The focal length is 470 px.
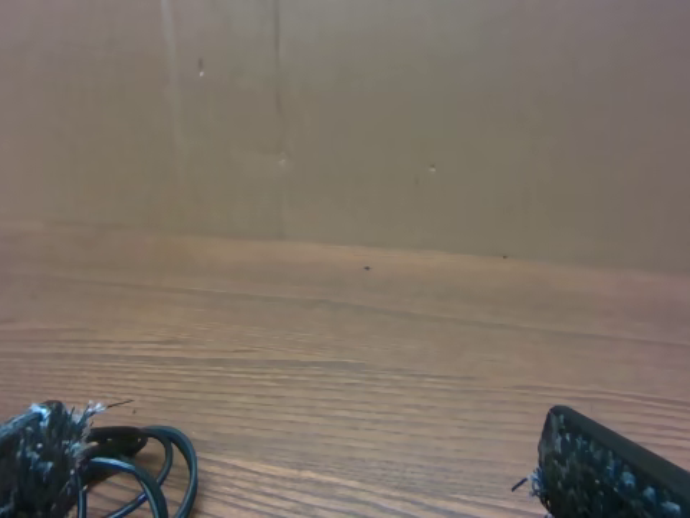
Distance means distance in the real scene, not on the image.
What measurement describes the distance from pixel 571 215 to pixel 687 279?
0.491ft

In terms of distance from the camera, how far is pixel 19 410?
341 millimetres

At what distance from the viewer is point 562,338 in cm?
45.4

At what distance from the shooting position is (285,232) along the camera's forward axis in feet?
2.118

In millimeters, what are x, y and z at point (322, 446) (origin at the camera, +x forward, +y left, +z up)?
(325, 16, -131)

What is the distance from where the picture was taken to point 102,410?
0.338 m

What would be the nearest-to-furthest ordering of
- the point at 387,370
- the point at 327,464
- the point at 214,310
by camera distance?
the point at 327,464, the point at 387,370, the point at 214,310

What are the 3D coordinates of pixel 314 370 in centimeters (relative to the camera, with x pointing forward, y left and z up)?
(39.8, 2.7, -9.5)

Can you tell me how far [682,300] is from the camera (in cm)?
52.7

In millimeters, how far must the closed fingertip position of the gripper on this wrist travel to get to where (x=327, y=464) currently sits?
241

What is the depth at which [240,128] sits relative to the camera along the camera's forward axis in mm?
594

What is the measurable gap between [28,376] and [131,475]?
158 millimetres

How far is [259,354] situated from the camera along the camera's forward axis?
416mm

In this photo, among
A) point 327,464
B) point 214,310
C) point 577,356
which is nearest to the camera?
point 327,464

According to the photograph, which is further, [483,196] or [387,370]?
[483,196]

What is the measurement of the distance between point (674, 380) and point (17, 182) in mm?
844

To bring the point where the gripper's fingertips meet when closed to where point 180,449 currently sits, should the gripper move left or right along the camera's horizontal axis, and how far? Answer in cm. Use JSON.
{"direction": "left", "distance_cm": 10.4}

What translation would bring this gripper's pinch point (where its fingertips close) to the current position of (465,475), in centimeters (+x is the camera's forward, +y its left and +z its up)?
(21.5, -8.4, -10.7)

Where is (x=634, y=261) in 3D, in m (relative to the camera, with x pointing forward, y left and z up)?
(0.595, -0.356, -0.003)

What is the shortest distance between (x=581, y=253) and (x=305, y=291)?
351mm

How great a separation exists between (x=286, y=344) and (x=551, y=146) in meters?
0.381

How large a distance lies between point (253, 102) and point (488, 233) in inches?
13.37

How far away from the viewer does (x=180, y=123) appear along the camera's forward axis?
601mm

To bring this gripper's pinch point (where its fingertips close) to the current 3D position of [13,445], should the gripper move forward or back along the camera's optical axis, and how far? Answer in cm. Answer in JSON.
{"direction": "back", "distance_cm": 2.4}

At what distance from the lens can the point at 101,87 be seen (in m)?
0.595

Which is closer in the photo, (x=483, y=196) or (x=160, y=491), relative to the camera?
(x=160, y=491)

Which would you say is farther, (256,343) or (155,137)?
(155,137)
